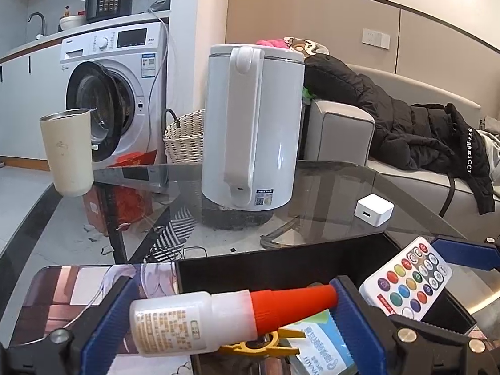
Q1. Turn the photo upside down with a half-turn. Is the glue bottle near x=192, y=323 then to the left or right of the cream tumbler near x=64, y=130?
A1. left

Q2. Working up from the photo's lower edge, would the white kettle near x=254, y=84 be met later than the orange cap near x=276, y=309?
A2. yes

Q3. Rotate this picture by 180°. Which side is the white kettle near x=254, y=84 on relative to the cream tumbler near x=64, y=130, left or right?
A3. left

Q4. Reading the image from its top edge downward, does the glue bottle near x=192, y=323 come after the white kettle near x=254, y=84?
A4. yes

